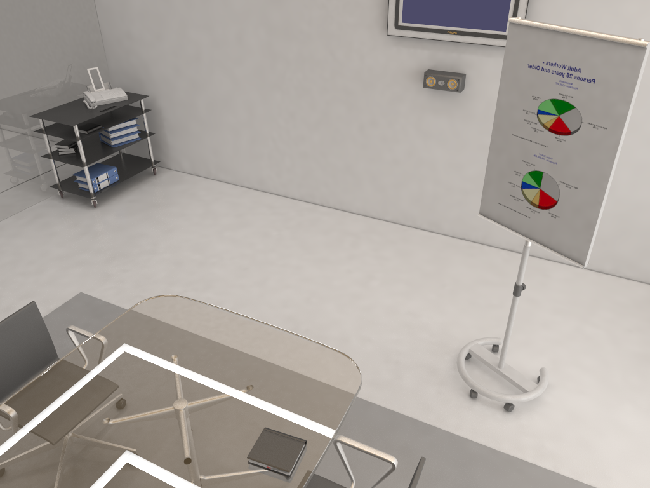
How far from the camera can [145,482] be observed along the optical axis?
210 cm

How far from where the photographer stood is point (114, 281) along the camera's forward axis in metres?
4.44

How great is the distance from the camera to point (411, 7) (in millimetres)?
4181

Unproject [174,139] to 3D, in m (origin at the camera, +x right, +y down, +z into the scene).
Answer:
(-1.61, -1.12, 6.02)

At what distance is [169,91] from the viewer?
5.74m

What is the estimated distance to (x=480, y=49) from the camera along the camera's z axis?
163 inches

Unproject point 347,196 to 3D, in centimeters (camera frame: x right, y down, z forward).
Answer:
(21, -45, 533)

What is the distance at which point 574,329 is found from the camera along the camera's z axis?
155 inches

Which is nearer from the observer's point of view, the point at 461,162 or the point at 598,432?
the point at 598,432

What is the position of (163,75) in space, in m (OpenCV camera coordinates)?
(-1.63, -1.70, 5.67)

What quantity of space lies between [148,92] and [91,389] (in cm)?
412

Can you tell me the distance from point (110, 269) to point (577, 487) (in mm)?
3638

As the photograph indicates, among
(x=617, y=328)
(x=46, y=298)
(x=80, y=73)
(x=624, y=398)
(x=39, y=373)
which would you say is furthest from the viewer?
(x=80, y=73)

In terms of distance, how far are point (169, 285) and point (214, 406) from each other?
215 cm

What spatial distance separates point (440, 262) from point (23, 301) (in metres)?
3.26

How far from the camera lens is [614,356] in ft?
12.1

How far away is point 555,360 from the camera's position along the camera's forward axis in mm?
3668

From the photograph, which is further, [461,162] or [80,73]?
[80,73]

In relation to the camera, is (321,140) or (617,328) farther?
(321,140)

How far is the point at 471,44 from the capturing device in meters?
4.16

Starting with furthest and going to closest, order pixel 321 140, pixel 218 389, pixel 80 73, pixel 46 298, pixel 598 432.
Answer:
pixel 80 73 → pixel 321 140 → pixel 46 298 → pixel 598 432 → pixel 218 389

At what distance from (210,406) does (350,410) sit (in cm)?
114

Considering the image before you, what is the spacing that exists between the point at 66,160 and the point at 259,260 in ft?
7.29
